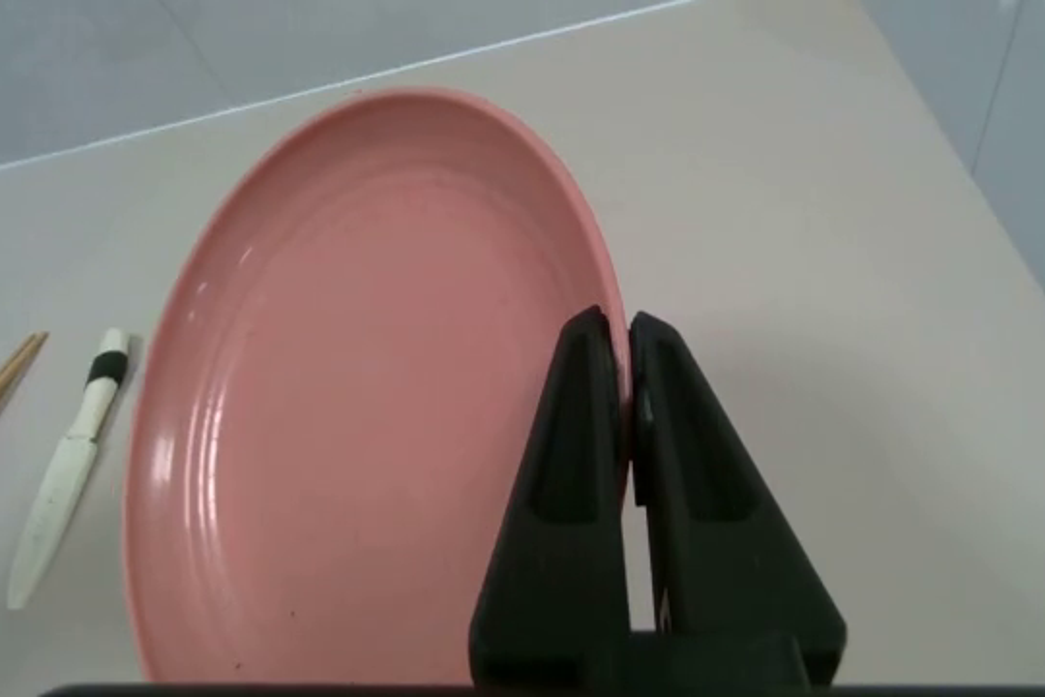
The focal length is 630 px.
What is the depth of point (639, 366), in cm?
10.6
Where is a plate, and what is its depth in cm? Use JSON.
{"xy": [395, 268], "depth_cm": 16.7}
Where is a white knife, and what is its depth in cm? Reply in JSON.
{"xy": [68, 467], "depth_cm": 37.3}
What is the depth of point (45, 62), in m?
0.662
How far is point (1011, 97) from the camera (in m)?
0.638
